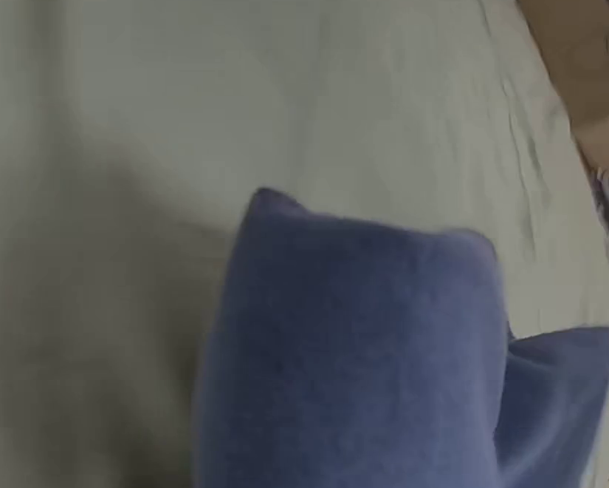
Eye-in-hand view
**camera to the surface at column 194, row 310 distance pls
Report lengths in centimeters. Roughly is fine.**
10 cm

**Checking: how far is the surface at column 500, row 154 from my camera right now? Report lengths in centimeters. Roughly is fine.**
29 cm

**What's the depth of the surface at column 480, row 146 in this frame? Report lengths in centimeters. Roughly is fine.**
27 cm

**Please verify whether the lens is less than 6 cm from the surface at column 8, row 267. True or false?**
false

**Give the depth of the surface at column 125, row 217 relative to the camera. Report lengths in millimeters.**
96 mm

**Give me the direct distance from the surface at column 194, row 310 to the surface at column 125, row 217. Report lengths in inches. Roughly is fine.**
1 in

